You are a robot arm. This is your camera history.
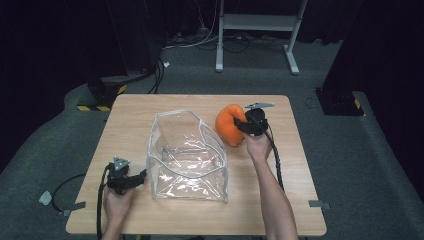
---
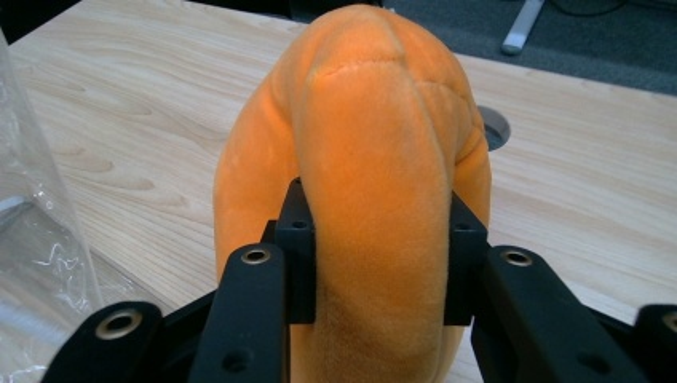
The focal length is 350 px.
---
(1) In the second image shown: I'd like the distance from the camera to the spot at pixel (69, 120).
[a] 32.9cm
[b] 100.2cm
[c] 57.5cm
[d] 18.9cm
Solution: a
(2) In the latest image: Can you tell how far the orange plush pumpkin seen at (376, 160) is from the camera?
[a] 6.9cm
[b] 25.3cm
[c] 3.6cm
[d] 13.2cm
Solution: a
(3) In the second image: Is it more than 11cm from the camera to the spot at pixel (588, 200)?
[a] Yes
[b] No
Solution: a
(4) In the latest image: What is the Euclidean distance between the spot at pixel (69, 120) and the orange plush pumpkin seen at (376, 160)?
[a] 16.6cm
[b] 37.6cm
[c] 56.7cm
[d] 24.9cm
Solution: b
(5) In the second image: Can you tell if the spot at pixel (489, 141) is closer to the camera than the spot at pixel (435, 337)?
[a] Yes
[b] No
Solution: b
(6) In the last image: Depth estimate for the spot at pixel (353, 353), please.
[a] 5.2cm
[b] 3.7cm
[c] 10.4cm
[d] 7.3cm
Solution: d
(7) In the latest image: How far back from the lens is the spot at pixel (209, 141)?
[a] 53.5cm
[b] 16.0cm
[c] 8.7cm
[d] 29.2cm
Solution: d
